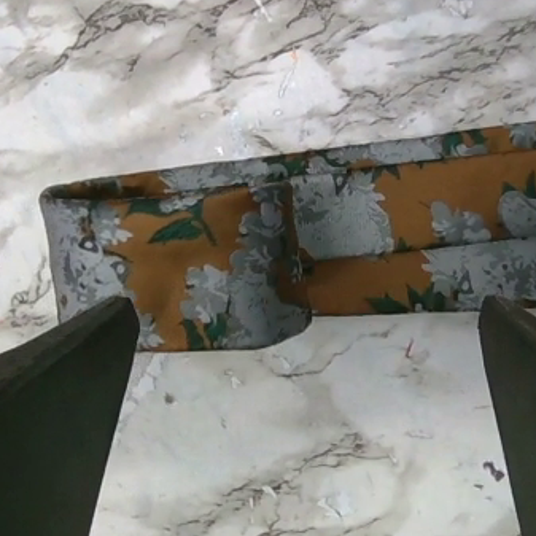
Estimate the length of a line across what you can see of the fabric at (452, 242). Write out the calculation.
True size ≈ 6.6 cm
Edges: (439, 137), (461, 309)
Size in pixels = √((461 − 439)² + (309 − 137)²) = 173 px
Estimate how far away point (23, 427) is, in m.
0.096
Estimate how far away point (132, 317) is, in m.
0.153
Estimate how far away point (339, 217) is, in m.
0.236
